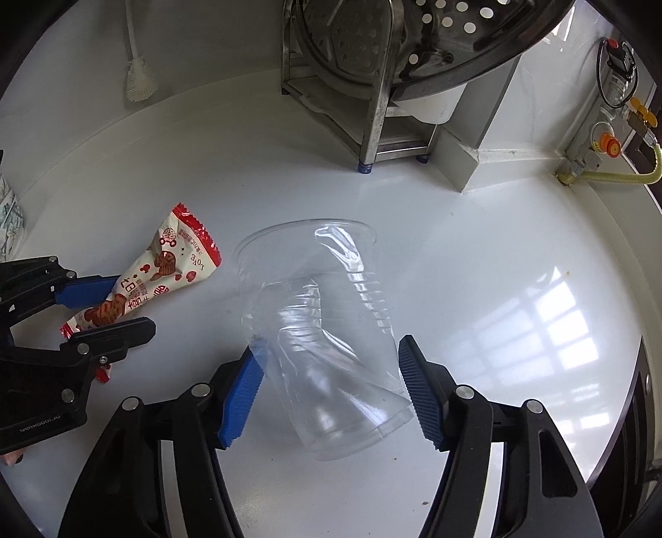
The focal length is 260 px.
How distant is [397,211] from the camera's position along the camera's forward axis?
0.614 feet

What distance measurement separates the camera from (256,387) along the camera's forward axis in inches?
3.91

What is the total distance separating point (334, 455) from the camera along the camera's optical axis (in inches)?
4.27

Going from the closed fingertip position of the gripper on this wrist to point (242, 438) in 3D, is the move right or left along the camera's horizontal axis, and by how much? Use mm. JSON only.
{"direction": "left", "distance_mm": 48}

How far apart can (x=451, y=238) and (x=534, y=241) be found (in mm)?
113

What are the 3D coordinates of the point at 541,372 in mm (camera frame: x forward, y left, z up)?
(135, -159, -69)

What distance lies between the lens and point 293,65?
0.823ft

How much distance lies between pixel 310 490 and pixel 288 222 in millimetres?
169

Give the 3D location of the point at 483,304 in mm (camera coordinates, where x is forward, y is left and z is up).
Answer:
(157, -107, -16)

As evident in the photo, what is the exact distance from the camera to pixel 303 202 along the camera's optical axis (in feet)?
0.601

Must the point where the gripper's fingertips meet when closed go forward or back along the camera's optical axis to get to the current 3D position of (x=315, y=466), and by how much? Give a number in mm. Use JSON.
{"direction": "back", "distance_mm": 23}

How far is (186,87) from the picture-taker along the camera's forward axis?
0.705 ft

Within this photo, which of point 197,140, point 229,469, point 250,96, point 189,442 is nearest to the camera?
point 189,442

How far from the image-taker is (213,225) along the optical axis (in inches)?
6.61

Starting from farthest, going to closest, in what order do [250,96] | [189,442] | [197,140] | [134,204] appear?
1. [250,96]
2. [197,140]
3. [134,204]
4. [189,442]

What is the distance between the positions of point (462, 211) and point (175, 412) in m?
0.236

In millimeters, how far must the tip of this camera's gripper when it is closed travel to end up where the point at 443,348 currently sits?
68

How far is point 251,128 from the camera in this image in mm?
231

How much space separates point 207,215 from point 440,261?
0.575 feet

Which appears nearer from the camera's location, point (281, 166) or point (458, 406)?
point (458, 406)

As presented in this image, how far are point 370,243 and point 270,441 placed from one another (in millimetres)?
135

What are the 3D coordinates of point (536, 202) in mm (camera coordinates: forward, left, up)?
(228, -254, 99)

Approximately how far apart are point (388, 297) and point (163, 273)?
0.138 metres

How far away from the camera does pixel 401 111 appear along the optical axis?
15.5 centimetres

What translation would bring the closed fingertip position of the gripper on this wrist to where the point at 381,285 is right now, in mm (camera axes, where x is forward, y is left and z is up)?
(27, -30, 34)

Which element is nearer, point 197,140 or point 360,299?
point 360,299
